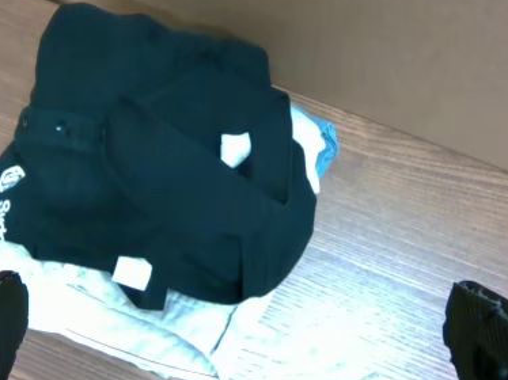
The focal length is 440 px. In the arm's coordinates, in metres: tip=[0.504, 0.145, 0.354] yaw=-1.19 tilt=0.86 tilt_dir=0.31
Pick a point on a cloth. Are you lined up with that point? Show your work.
Cloth: at (181, 342)
Going straight down, the gripper lands at: (207, 319)
Offset right in the image ~ -0.020 m
Offset up in the image ~ -0.018 m
Image right, in the arm's axes = (cos(yaw), sin(yaw)) = (cos(-1.19), sin(-1.19)) = (0.372, -0.928)
Image up, in the arm's axes = (-sin(yaw), cos(yaw)) = (0.928, 0.372)
Move = offset right * image right + offset up * image up = -0.020 * (0.372, -0.928) + (-0.018) * (0.928, 0.372) = (-0.024, 0.012) m
New position = tip + move = (0.504, 0.145) + (-0.024, 0.012) = (0.480, 0.157) m
Length of the move = sqrt((-0.024)**2 + 0.012**2) = 0.027 m
Lined up (within 0.02 m)? 0.027 >= 0.02, so no
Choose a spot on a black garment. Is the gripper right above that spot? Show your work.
Black garment: at (127, 192)
Going straight down, the gripper lands at: (207, 319)
Offset right in the image ~ -0.062 m
Offset up in the image ~ 0.084 m
Image right, in the arm's axes = (cos(yaw), sin(yaw)) = (cos(-1.19), sin(-1.19)) = (0.372, -0.928)
Image up, in the arm's axes = (-sin(yaw), cos(yaw)) = (0.928, 0.372)
Move = offset right * image right + offset up * image up = -0.062 * (0.372, -0.928) + 0.084 * (0.928, 0.372) = (0.055, 0.089) m
New position = tip + move = (0.504, 0.145) + (0.055, 0.089) = (0.559, 0.234) m
Length of the move = sqrt(0.055**2 + 0.089**2) = 0.105 m
Lined up (within 0.02 m)? 0.105 >= 0.02, so no
